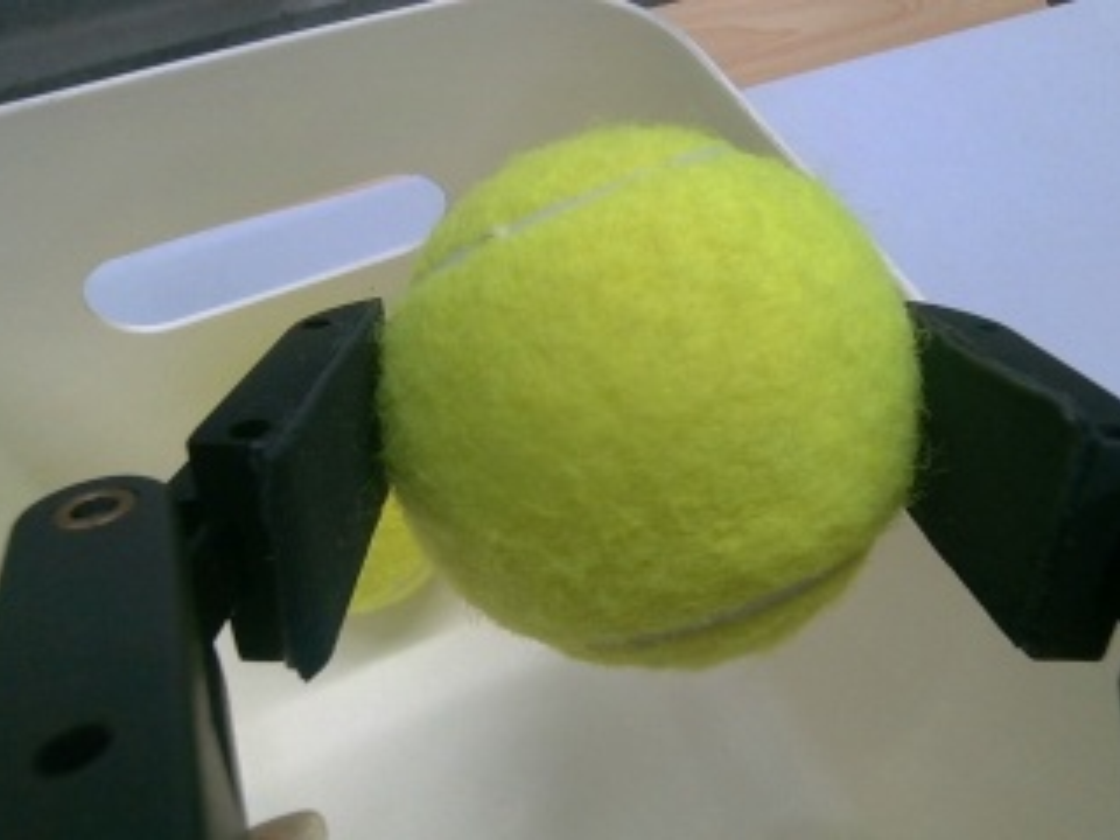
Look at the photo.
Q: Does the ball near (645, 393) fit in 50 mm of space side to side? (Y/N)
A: N
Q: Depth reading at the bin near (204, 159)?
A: 151 mm
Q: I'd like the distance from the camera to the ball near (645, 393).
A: 83 mm
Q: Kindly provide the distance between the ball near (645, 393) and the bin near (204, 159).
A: 119 mm
